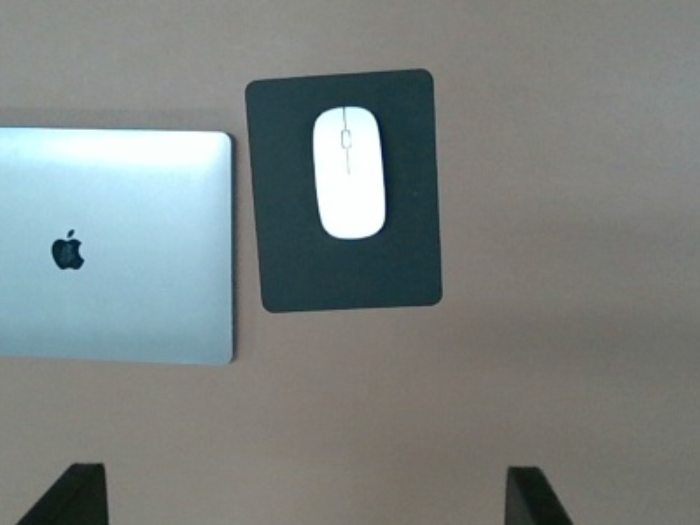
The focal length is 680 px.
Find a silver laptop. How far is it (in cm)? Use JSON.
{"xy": [60, 242], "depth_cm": 61.3}
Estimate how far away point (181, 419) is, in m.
0.64
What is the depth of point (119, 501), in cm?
65.9
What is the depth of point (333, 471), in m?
0.64
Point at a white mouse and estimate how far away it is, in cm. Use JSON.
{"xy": [345, 133], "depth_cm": 57.3}
